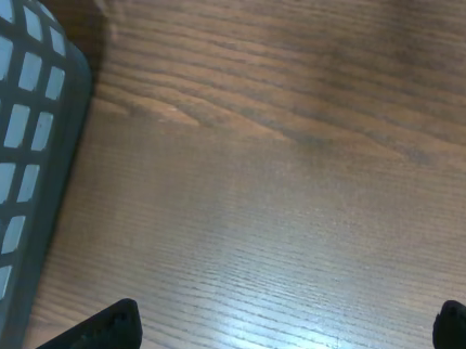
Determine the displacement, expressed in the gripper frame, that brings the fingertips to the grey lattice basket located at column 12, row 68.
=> 15.5 cm to the left / 5.0 cm up / 13.9 cm forward.
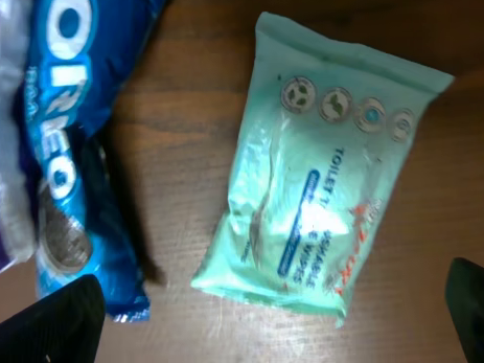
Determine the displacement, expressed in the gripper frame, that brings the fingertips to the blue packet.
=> 6.9 cm to the left / 7.0 cm up / 7.5 cm forward.
